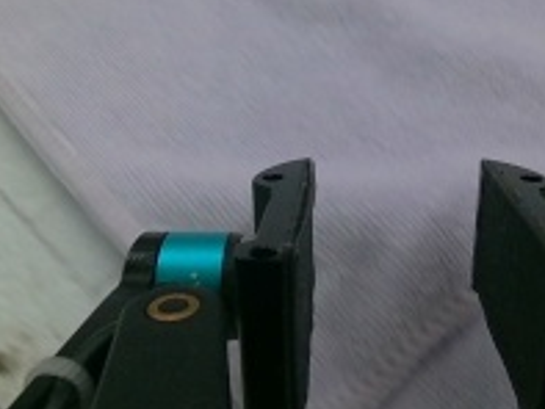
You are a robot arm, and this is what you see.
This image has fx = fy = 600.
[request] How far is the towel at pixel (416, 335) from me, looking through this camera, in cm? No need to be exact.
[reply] 11
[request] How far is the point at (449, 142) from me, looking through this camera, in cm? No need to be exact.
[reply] 13
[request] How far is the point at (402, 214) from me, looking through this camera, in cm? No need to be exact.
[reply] 12
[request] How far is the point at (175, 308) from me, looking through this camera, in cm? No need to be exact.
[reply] 7
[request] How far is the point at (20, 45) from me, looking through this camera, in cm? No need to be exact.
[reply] 16
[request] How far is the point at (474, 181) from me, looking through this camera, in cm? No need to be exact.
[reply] 11
